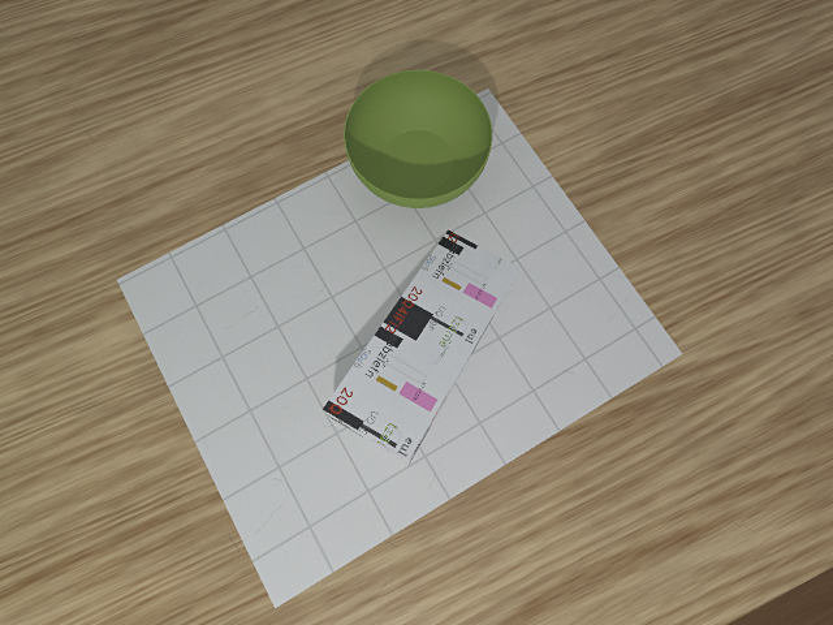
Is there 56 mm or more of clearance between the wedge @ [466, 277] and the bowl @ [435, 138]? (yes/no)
No
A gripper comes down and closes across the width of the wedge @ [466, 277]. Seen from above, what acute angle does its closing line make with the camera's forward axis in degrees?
60°
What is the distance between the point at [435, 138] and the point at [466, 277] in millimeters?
144 mm
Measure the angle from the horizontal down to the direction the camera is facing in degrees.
73°
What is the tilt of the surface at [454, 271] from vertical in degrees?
75°
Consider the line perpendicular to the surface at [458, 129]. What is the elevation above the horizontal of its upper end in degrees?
51°
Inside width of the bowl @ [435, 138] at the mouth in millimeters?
125 mm
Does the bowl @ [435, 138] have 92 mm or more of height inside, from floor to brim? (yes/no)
No
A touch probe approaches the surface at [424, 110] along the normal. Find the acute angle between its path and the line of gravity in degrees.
41°
